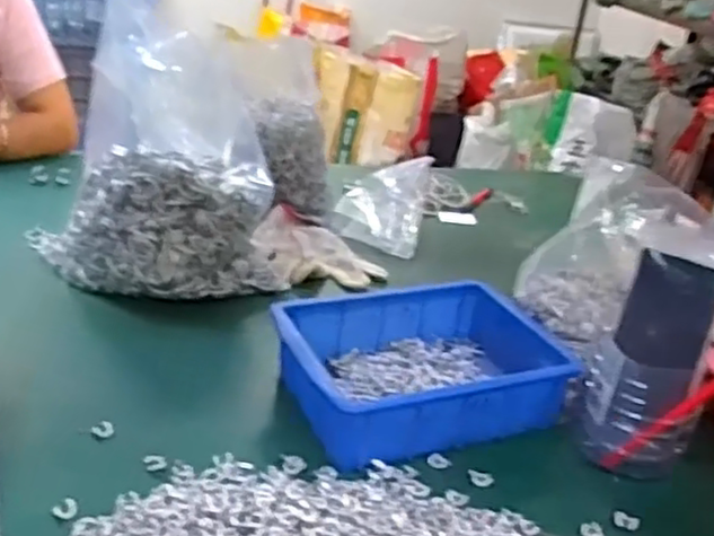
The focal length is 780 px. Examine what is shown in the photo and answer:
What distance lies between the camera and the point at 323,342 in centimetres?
75.0

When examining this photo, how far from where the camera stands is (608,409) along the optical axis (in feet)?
2.16

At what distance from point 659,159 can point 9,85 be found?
174.2cm

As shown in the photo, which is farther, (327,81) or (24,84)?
(327,81)

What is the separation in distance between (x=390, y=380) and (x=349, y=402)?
108 millimetres

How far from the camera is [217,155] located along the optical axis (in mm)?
883

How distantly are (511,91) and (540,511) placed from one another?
2.32 metres

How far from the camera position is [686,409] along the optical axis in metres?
0.64

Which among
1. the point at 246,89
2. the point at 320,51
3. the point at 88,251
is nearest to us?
the point at 88,251

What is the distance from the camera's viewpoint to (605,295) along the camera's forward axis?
0.78m

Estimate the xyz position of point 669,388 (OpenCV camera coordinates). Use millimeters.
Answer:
(257, 99, 647)

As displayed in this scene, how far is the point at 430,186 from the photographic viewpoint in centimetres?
120.1

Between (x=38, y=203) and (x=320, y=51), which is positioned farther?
(x=320, y=51)

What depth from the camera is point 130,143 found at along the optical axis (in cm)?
84.9

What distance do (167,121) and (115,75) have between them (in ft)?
0.27

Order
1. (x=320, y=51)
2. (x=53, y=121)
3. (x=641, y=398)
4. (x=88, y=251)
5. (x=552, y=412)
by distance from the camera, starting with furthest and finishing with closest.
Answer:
(x=320, y=51) > (x=53, y=121) > (x=88, y=251) > (x=552, y=412) > (x=641, y=398)

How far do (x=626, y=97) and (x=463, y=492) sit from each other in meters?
2.39

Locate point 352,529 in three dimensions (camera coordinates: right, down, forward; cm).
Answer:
(-0.3, 17.9, 53.2)

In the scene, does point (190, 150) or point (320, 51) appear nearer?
point (190, 150)

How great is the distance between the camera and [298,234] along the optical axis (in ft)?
3.26

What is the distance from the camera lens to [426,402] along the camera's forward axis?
63.1cm

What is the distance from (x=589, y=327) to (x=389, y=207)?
1.292 ft

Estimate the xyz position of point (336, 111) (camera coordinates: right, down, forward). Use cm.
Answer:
(-6.2, -48.0, 237.3)
